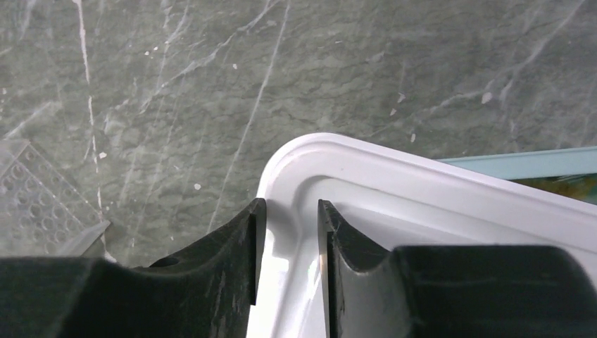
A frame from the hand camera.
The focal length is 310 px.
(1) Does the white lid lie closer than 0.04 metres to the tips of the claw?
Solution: no
